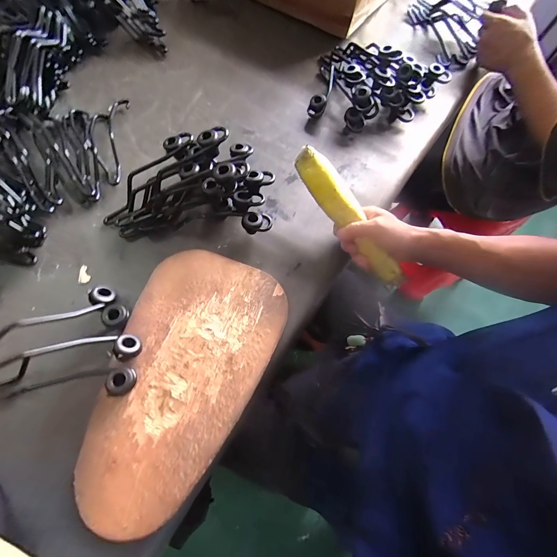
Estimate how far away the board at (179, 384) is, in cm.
38.8
